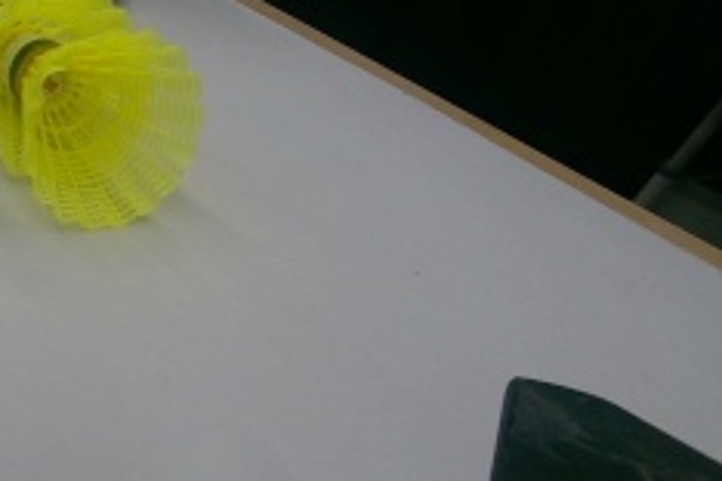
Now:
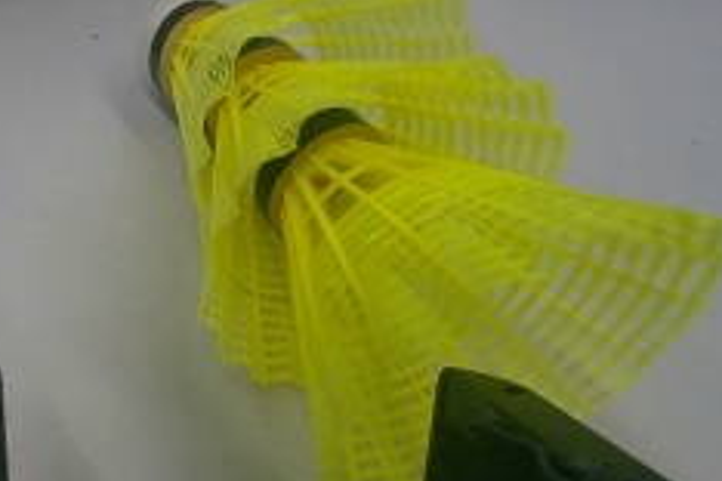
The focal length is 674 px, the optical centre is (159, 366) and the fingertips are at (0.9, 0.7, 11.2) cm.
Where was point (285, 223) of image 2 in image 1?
[24, 89]
